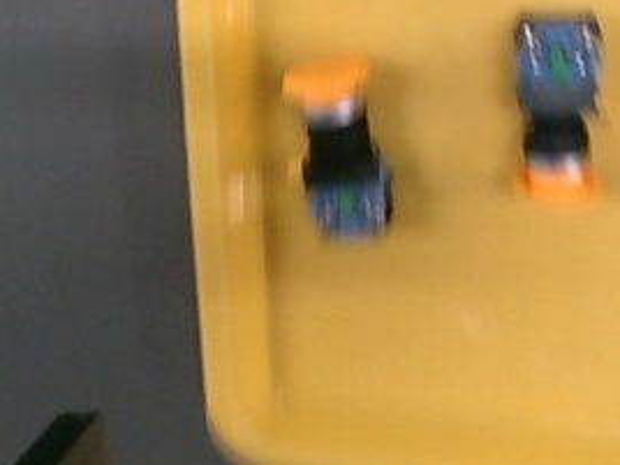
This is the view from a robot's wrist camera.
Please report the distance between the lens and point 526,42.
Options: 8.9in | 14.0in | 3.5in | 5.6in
14.0in
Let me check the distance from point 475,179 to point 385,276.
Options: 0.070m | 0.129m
0.070m
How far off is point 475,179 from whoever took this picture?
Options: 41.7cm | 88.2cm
41.7cm
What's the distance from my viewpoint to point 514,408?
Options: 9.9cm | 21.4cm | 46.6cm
46.6cm
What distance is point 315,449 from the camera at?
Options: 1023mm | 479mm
479mm
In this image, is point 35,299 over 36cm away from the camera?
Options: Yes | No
Yes
